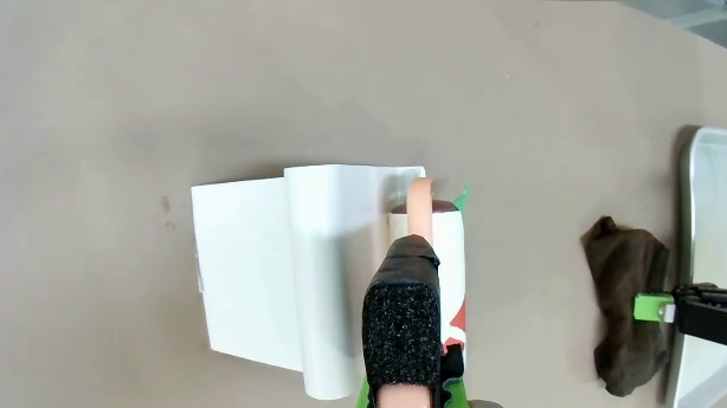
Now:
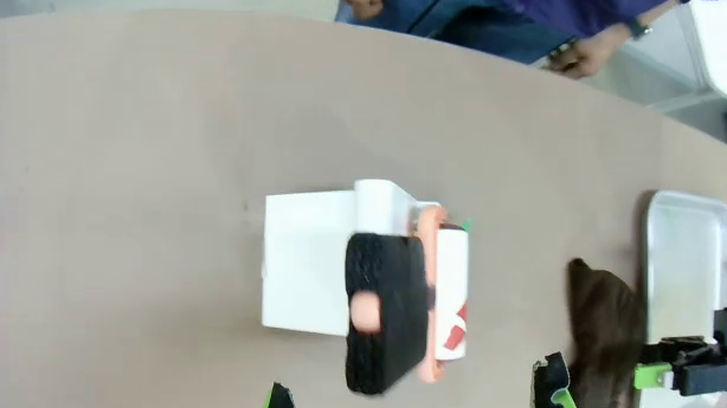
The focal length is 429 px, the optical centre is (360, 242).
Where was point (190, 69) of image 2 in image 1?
[98, 30]
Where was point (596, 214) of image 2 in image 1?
[631, 156]
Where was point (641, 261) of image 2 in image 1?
[680, 206]
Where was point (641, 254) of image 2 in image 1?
[680, 199]
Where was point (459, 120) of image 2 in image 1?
[456, 46]
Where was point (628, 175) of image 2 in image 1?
[665, 107]
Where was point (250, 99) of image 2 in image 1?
[177, 53]
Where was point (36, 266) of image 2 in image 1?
out of view
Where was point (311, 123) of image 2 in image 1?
[260, 71]
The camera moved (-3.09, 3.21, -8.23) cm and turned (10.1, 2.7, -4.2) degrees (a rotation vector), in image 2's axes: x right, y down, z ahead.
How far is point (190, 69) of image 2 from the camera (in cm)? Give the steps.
In image 1: (98, 30)
Lens distortion: too large to triangulate
Estimated depth ≈ 31.4 cm
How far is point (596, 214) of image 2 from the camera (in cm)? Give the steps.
In image 1: (631, 156)
Lens distortion: too large to triangulate
Estimated depth ≈ 44.7 cm
